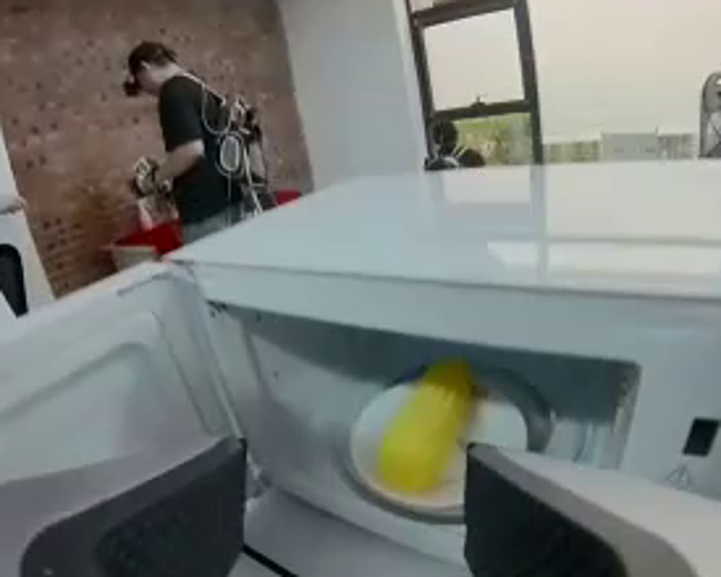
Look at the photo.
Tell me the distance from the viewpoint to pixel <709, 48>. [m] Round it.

around 1.9 m

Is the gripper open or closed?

Open.

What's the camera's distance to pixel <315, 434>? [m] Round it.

around 0.4 m

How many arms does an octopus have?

An octopus has eight arms.

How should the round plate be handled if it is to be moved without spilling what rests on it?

Keep it level and move slowly.

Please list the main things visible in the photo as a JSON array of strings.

["microwave", "plate", "yellow object", "gripper jaws", "person", "brick wall", "window"]

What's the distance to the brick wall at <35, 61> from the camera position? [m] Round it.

around 1.7 m

